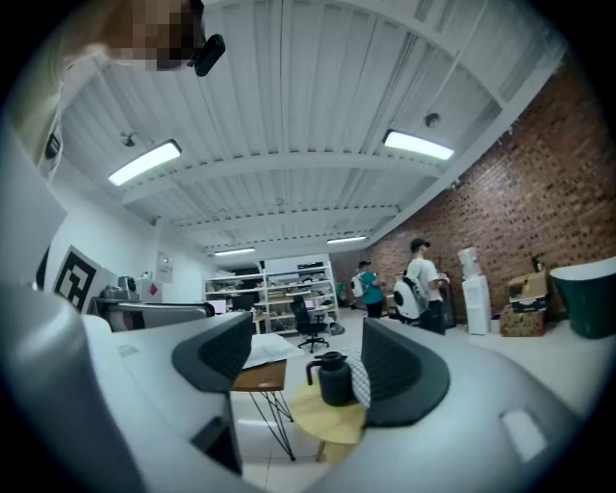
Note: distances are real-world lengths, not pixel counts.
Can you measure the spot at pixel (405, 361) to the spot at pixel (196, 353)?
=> Roughly 10.0 cm
